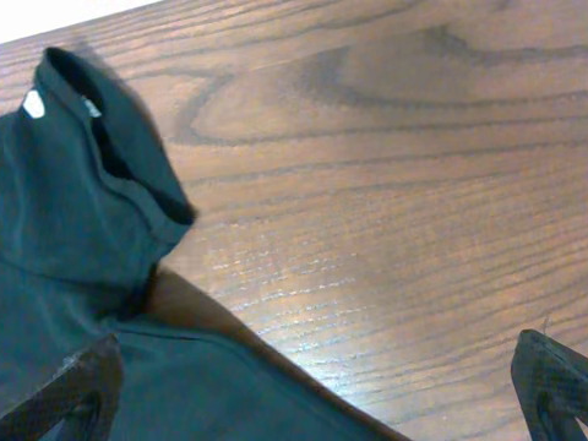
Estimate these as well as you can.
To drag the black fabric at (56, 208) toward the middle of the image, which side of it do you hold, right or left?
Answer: right
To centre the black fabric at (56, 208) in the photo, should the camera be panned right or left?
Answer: left
